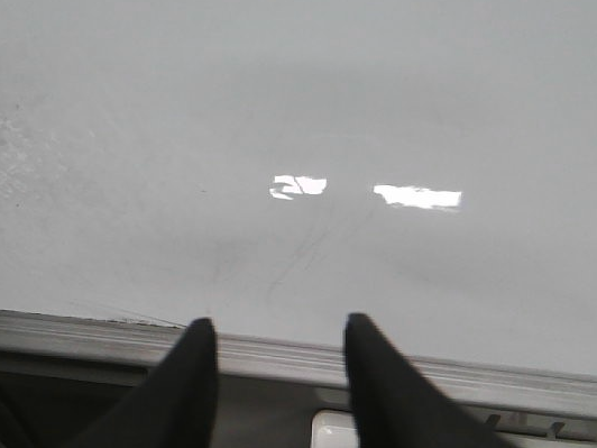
[request] Judge whether the edge rail located at column 53, row 331 lies more than 40 centimeters away from the camera.
[reply] No.
[request] what is distance between pixel column 284, row 56 and the edge rail located at column 53, row 331
In cm, please.
[reply] Approx. 17.6 centimeters.
[request] How long would a straight line from pixel column 161, row 129 to pixel column 586, row 262 be in cm?
[reply] Approx. 20.0 centimeters.
[request] Pixel column 414, row 67 from pixel column 295, row 171, distance in cm?
[reply] Approx. 6.9 centimeters.
[request] Estimate the true distance between pixel column 338, row 255 and pixel column 88, row 213. In cm, please.
[reply] Approx. 12.4 centimeters.
[request] Estimate the distance from the camera to pixel column 161, row 129. In cm, please.
[reply] Approx. 25.7 centimeters.
